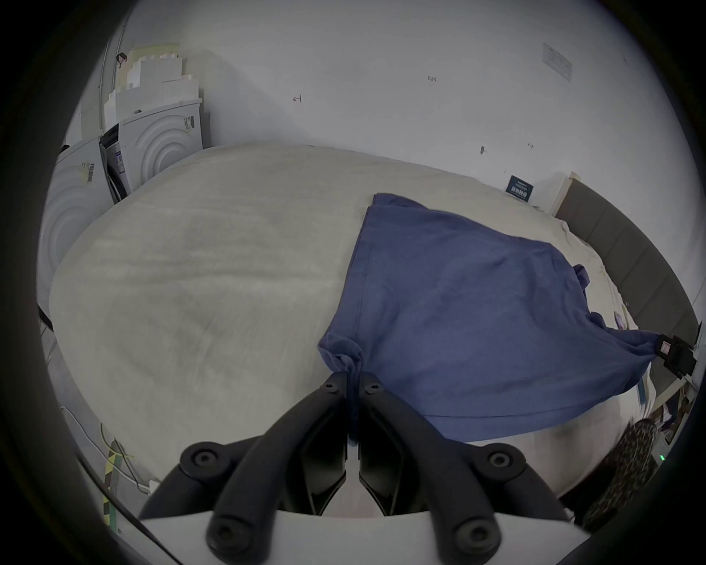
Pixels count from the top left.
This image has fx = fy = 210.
(1) what depth is the spot at pixel (x=281, y=124) at
Solution: 87.5 centimetres from the camera.
(2) what depth is the spot at pixel (x=412, y=279) at
Solution: 25.9 centimetres from the camera.
(3) what depth is the spot at pixel (x=431, y=132) at
Solution: 80.4 centimetres from the camera.
(4) what depth is the spot at pixel (x=509, y=380) at
Solution: 17.9 centimetres from the camera.
(5) what depth is the spot at pixel (x=467, y=135) at
Solution: 76.5 centimetres from the camera.
(6) what depth is the spot at pixel (x=273, y=308) at
Solution: 21.9 centimetres from the camera.
(7) How far does the spot at pixel (x=509, y=259) lie from the point of view of this shot?
Solution: Around 31.8 centimetres.
